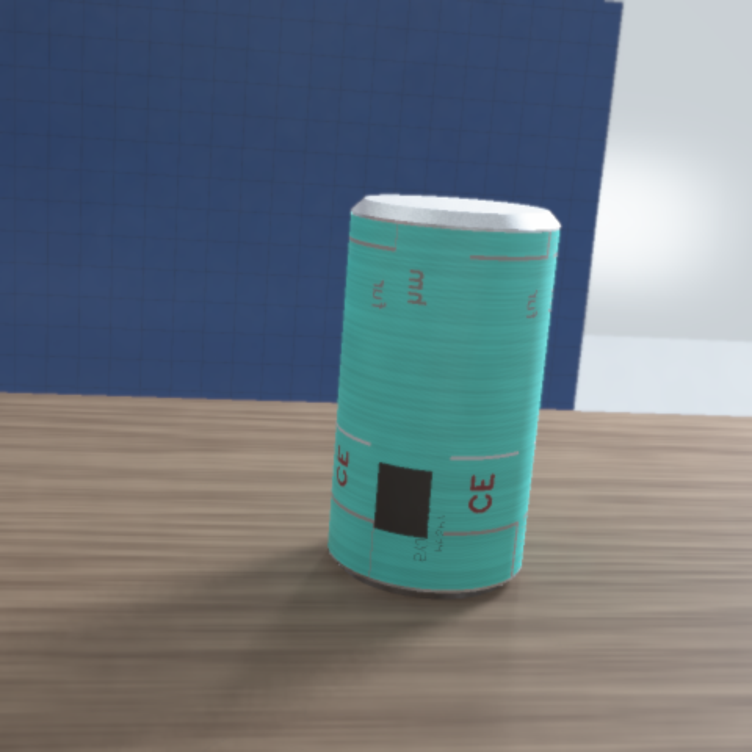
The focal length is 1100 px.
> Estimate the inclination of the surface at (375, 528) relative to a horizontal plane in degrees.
90 degrees
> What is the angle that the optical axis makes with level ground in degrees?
13 degrees
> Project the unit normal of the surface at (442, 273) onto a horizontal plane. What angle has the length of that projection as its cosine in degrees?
0 degrees
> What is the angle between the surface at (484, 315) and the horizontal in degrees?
90 degrees
